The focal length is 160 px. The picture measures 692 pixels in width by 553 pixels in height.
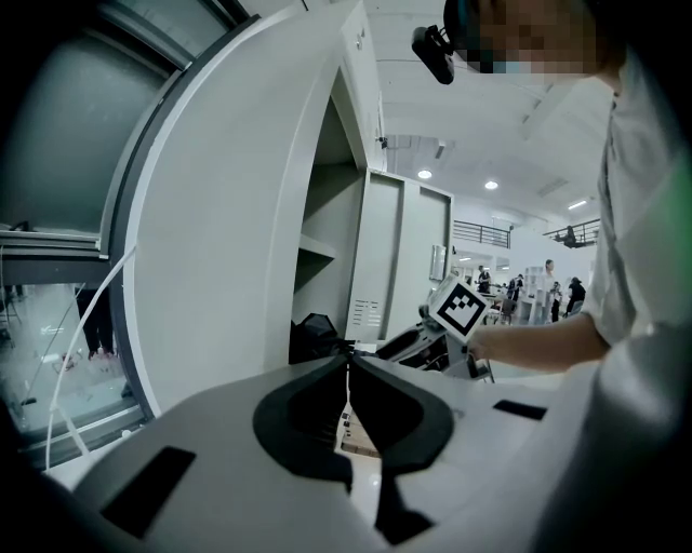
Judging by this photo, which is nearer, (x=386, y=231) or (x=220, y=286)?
(x=220, y=286)

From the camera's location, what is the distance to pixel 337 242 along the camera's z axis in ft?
1.253

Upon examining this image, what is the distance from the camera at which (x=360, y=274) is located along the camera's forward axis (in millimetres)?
373

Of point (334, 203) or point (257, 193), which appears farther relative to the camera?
point (334, 203)

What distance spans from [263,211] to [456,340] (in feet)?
0.810

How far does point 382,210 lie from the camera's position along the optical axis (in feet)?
1.199

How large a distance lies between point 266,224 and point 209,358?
0.357 feet

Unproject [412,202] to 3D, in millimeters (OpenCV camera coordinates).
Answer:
(162, -181, 364)

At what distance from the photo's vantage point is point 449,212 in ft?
1.256

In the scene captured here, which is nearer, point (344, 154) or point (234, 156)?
point (234, 156)

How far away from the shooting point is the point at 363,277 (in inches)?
14.71

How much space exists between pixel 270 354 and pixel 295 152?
139 millimetres

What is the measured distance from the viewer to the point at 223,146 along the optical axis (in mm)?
86

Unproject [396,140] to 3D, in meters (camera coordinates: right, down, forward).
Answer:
(1.365, -3.704, 3.598)

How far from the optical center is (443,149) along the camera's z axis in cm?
307.1

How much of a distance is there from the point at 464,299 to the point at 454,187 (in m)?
4.806

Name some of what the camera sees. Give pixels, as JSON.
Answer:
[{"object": "umbrella", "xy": [314, 333]}]

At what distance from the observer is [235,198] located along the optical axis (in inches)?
3.49
